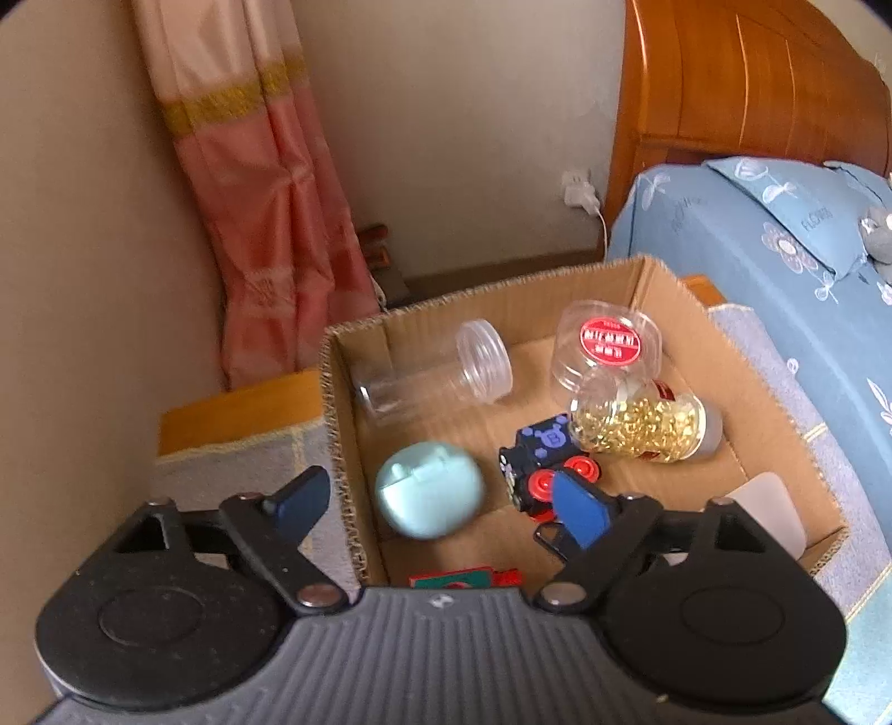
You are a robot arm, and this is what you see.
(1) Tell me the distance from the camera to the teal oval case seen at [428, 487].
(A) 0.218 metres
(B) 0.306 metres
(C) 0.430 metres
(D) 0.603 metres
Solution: A
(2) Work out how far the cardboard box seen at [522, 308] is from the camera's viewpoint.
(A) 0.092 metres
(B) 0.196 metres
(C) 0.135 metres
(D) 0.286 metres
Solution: D
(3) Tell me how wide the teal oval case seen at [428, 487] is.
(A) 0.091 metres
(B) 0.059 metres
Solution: B
